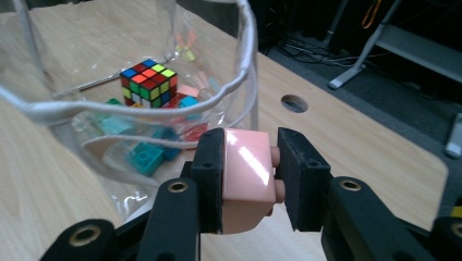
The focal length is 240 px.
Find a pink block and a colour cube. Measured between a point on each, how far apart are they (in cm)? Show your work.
Pink block: pixel (248, 195), depth ≈ 8.1 cm
Colour cube: pixel (149, 81), depth ≈ 31.9 cm
Gap in the image plane ≈ 14.6 cm
Depth gap = 31.9 - 8.1 = 23.8 cm
Distance = √(gap in the image plane² + depth gap²) = √(14.6² + 23.8²) = 27.9 cm
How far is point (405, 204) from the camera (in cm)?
31.6
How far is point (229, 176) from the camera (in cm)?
8.5
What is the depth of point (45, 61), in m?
0.30
